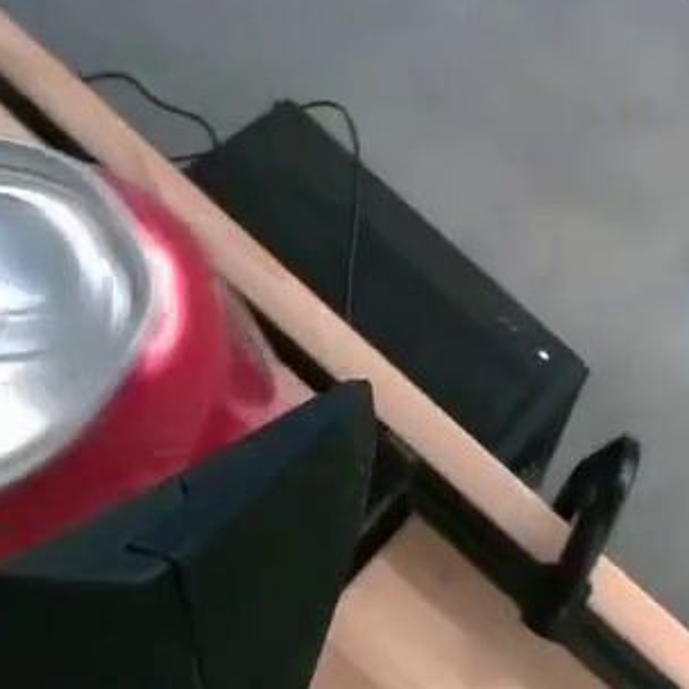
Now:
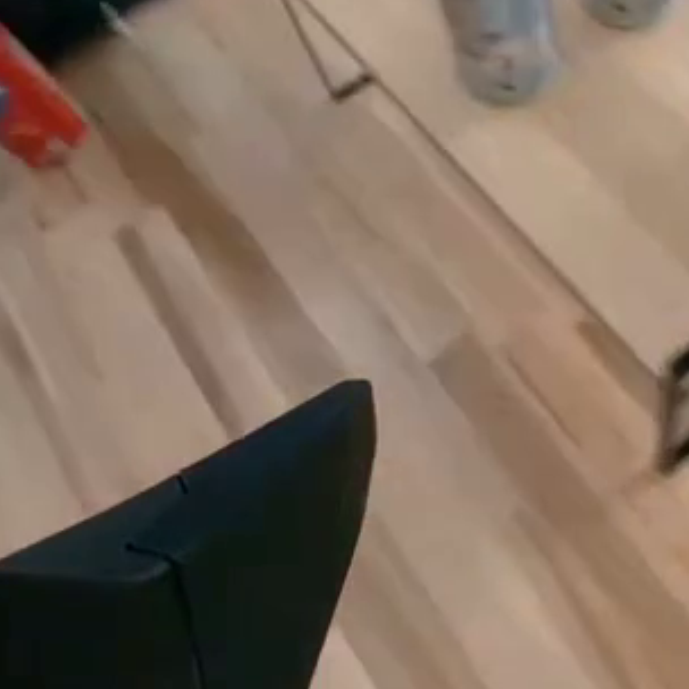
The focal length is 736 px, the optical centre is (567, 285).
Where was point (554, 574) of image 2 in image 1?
out of view
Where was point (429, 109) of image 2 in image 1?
out of view
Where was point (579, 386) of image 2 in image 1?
out of view
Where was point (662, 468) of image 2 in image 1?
out of view
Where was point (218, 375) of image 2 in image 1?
out of view
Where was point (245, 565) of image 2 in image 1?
on the gripper
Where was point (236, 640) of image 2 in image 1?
on the gripper
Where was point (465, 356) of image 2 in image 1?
out of view
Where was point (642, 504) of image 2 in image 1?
out of view
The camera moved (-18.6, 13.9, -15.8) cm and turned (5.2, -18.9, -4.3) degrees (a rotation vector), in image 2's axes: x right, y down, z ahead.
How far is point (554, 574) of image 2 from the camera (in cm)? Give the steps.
Match in image 1: out of view, so can't triangulate
Estimated depth ≈ 43.6 cm
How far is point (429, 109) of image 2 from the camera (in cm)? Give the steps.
Match in image 1: out of view, so can't triangulate
Estimated depth ≈ 41.3 cm
